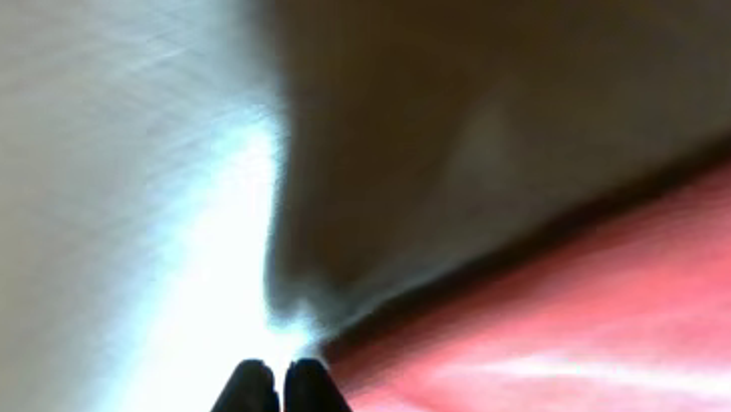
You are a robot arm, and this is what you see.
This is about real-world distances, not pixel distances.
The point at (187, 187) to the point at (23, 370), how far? Approx. 6.0 centimeters.
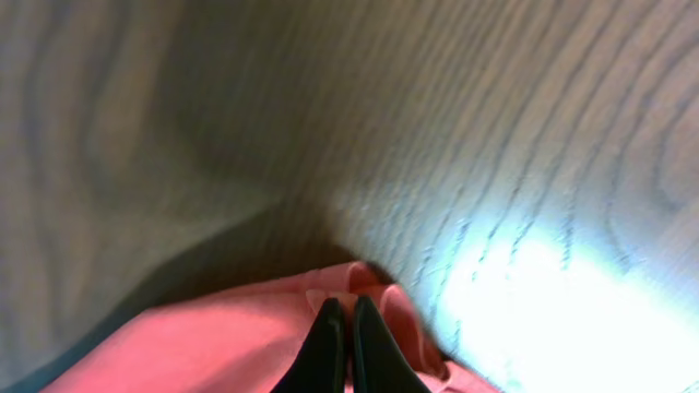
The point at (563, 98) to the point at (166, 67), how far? Approx. 13.5 centimeters.
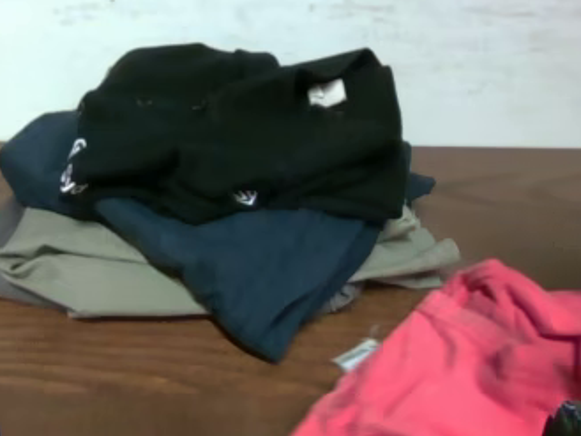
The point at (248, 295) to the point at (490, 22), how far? Approx. 39.5 centimeters.
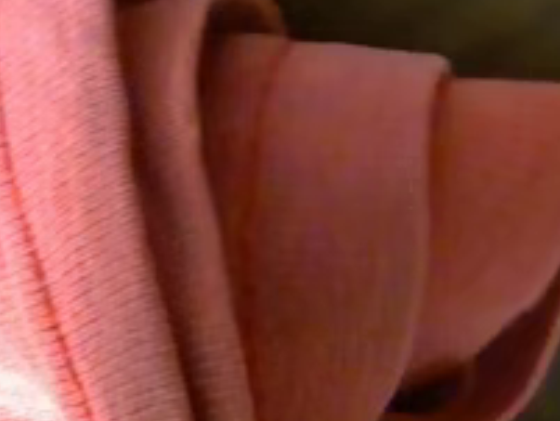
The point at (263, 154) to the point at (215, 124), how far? Approx. 0.5 centimeters.
